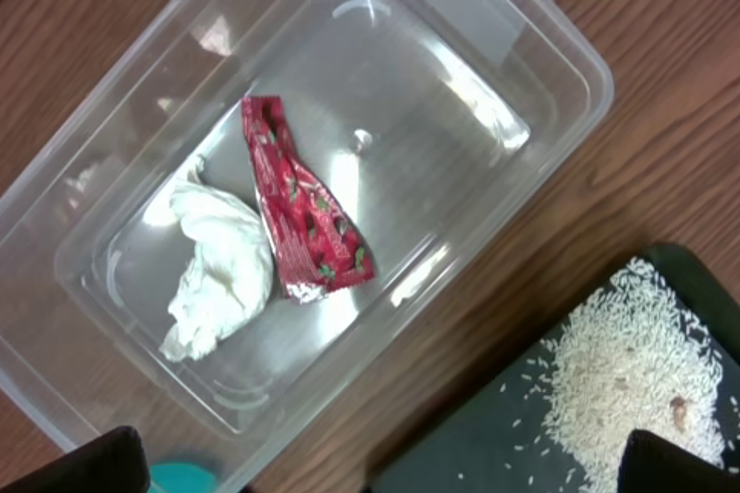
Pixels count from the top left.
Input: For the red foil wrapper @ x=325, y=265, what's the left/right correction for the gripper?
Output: Left 1.4 inches.
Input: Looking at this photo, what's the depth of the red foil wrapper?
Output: About 12.3 inches.
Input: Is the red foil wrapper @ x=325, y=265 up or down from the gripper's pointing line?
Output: Down.
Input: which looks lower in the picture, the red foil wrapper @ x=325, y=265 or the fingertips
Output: The fingertips.
